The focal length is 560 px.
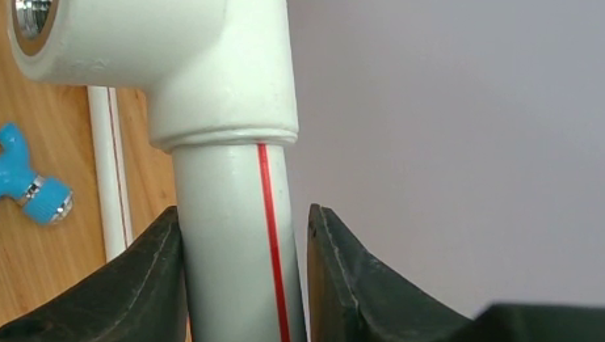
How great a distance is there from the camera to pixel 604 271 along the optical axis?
18.16 inches

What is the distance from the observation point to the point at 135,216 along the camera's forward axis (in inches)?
21.08

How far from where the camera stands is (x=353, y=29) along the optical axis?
0.541 metres

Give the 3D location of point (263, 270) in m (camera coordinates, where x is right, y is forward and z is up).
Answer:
(-0.008, 0.114, -0.020)

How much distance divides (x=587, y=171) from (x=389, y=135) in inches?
6.65

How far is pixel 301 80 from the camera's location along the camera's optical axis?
594 millimetres

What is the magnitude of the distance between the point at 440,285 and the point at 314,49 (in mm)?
262

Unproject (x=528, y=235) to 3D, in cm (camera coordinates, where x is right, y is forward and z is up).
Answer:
(18.7, 49.0, -5.3)

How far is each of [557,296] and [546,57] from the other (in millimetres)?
197

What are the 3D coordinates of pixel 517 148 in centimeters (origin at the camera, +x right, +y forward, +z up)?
(17.4, 47.7, 1.9)

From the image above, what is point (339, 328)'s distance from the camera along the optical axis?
8.8cm

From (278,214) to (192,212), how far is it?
18 mm

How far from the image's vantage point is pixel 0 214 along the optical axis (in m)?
0.439

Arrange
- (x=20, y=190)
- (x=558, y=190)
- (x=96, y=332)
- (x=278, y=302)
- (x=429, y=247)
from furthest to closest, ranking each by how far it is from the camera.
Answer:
(x=429, y=247)
(x=558, y=190)
(x=20, y=190)
(x=278, y=302)
(x=96, y=332)

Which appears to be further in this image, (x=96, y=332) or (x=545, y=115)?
(x=545, y=115)

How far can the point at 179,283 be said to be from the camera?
12.3cm

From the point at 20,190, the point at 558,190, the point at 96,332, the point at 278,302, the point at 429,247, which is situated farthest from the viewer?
the point at 429,247

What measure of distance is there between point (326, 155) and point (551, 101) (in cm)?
22.5

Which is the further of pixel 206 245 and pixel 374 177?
pixel 374 177

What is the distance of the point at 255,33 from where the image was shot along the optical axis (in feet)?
0.381

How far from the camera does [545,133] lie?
0.463 m

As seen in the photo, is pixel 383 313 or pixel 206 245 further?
pixel 206 245

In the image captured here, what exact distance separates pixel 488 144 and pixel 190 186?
0.417m
